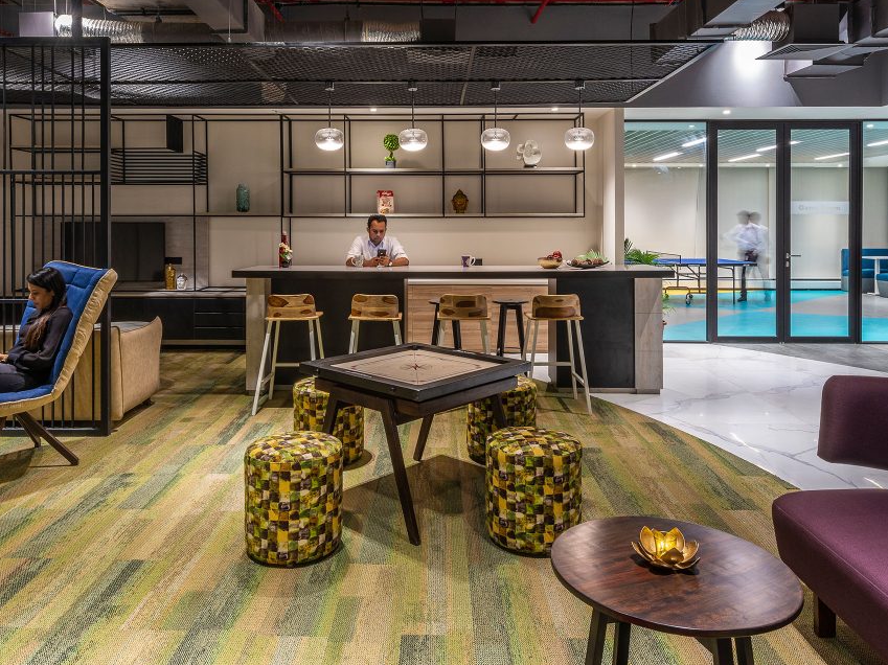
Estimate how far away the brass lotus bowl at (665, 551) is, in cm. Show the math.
Edges: (631, 545), (699, 552)
Actual size ≈ 16.9 cm
Apparent size = √((699 − 631)² + (552 − 545)²) = 68 px
Focal length ≈ 720 px
Depth = focal length × actual size ÷ apparent size = 720 × 16.9 ÷ 68 = 178.9 cm
